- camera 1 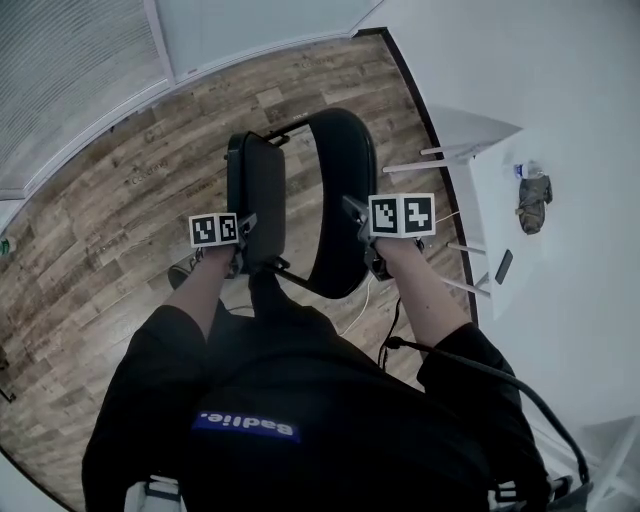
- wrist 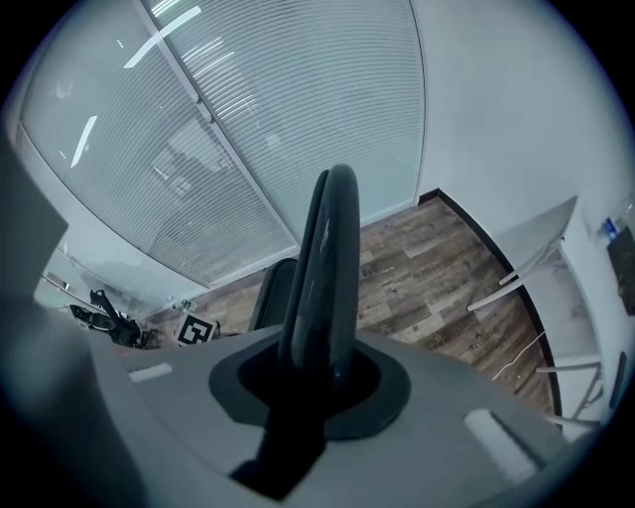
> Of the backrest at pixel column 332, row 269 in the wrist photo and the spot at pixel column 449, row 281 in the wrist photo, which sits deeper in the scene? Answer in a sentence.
The spot at pixel column 449, row 281 in the wrist photo sits farther back.
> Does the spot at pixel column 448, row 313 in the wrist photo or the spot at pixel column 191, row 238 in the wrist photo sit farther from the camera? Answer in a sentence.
The spot at pixel column 191, row 238 in the wrist photo, it's more distant.
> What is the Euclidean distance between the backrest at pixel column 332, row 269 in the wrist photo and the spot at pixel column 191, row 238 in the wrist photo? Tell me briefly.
About 128.8 centimetres, straight-line.
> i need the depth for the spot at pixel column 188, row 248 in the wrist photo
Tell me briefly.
99.5 centimetres.
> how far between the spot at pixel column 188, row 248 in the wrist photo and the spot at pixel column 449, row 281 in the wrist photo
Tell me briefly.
Roughly 200.5 centimetres.
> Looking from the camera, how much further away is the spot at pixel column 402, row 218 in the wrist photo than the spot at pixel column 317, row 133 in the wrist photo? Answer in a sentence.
The spot at pixel column 402, row 218 in the wrist photo sits 56.3 centimetres further back.
